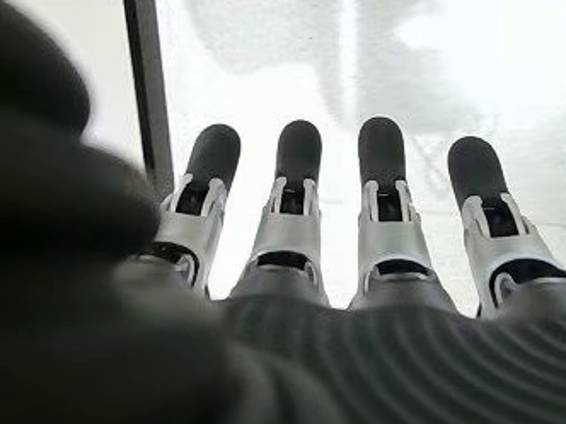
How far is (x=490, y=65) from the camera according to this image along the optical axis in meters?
0.522

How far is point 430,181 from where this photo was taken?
59.8 cm

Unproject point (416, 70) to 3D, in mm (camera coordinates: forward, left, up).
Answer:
(552, -151, 159)

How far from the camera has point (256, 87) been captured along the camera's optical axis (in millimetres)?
629

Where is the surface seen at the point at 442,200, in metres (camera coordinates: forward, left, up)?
(0.602, -0.190, 0.015)

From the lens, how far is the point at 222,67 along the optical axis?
2.079 feet

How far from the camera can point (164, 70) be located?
2.179 ft

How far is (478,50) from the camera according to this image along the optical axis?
20.50 inches

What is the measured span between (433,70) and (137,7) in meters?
0.359

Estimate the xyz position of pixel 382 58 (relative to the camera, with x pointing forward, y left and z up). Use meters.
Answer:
(0.559, -0.114, 0.175)

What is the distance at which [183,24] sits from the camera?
627mm

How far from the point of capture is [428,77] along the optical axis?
21.64 inches

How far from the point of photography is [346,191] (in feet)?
2.104

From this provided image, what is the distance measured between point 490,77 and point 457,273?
24.3cm

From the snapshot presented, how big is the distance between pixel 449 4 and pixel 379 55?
0.092m
